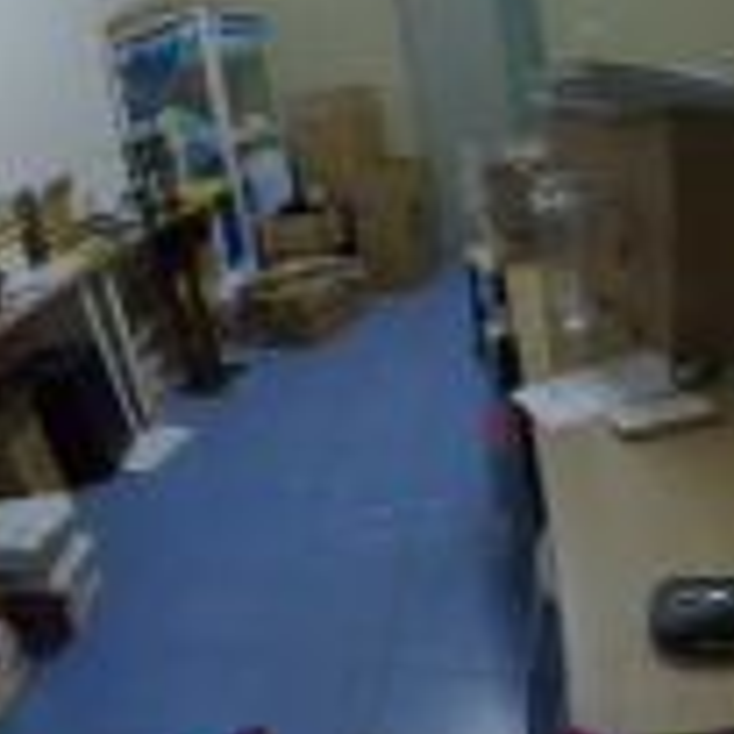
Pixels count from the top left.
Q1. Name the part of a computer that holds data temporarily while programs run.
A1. RAM

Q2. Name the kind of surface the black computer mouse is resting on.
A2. A light wooden desktop

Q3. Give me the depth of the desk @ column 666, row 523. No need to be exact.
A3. 0.5m.

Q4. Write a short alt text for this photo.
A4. Cluttered room with desks and cardboard boxes

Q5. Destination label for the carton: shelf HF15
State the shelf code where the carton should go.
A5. The carton should go on shelf HF15.

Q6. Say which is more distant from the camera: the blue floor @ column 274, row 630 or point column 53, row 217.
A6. Point column 53, row 217.

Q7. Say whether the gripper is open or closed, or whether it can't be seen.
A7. No gripper is clearly visible

